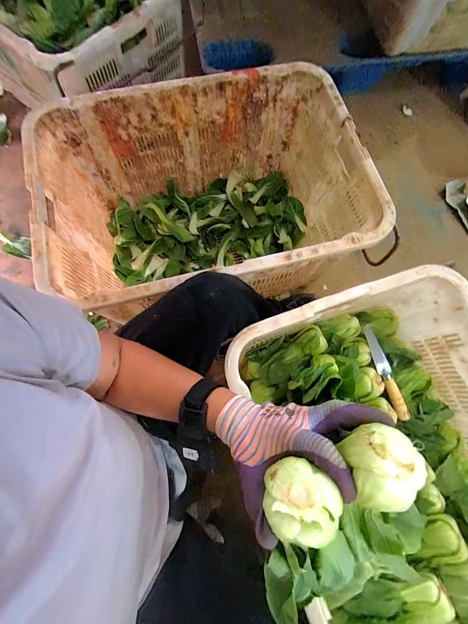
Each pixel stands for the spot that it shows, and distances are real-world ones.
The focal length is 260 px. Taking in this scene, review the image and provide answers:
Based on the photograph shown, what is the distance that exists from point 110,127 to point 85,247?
0.288 metres

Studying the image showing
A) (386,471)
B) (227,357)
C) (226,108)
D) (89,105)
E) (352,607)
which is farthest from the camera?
(226,108)

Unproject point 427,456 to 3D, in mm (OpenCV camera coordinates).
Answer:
(408, 304, 556)

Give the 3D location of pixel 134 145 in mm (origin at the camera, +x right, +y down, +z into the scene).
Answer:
(-257, -432, 682)

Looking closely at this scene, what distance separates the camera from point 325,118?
23.94 inches

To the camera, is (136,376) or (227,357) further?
(227,357)

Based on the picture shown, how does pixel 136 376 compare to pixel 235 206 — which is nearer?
pixel 136 376

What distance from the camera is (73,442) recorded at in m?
0.197

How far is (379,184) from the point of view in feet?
1.724

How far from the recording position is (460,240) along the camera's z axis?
0.920 m

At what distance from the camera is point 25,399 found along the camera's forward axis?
0.595 feet

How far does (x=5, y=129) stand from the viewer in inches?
36.82

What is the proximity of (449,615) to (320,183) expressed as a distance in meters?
0.922

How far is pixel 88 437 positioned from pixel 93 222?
0.690 metres

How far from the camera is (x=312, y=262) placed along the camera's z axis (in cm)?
57.2

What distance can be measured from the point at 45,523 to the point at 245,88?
31.99 inches

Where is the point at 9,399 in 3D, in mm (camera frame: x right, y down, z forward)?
(-148, 58, 174)

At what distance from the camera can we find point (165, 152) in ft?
2.385

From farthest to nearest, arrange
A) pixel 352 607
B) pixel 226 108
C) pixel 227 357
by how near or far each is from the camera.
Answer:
pixel 226 108 → pixel 352 607 → pixel 227 357

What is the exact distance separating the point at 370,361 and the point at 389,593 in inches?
16.34

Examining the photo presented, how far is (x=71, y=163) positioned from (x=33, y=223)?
0.274 m

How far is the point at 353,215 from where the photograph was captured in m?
0.618

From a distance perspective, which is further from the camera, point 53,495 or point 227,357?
point 227,357
